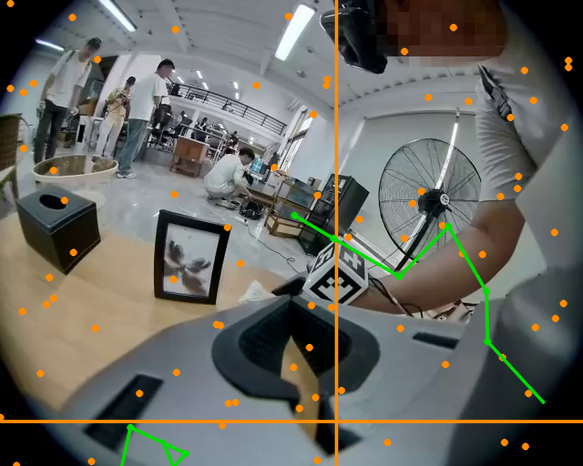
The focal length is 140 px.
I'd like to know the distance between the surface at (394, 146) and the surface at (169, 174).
3.87 meters
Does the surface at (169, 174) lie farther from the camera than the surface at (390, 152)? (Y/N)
Y
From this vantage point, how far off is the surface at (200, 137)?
2.65 meters
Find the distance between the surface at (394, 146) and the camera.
1.52 meters
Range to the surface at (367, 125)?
2.03 meters
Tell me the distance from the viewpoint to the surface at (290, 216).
2.26 meters
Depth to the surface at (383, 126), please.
1.72 meters
